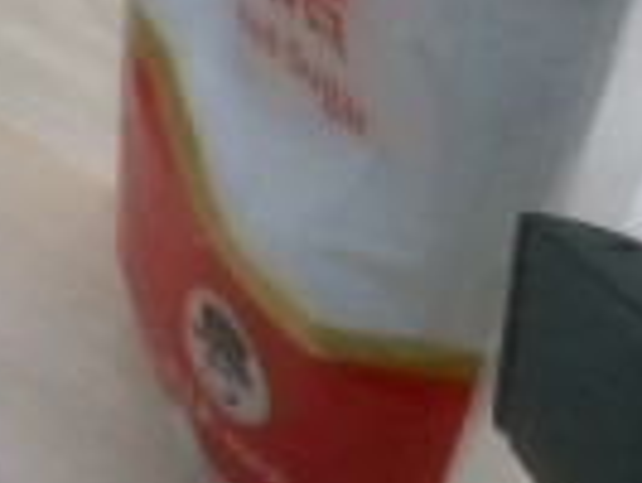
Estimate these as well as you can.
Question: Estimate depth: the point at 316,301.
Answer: Approx. 13.8cm

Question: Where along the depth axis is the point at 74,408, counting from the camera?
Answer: Approx. 19.6cm

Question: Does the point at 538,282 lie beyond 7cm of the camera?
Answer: Yep

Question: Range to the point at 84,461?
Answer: Approx. 18.8cm

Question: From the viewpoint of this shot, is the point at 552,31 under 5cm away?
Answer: Nope

